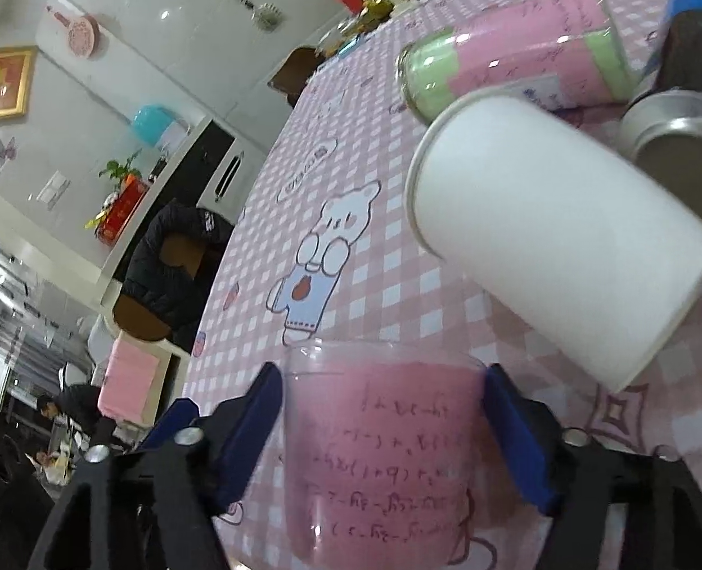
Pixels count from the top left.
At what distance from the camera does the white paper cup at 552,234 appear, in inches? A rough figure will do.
3 in

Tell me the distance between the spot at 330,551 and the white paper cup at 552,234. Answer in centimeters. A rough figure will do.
11 cm

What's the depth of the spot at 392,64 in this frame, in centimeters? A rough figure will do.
40 cm

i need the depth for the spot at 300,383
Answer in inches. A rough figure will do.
4 in

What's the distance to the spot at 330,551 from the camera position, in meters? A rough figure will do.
0.08 m

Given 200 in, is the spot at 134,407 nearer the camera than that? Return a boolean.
true

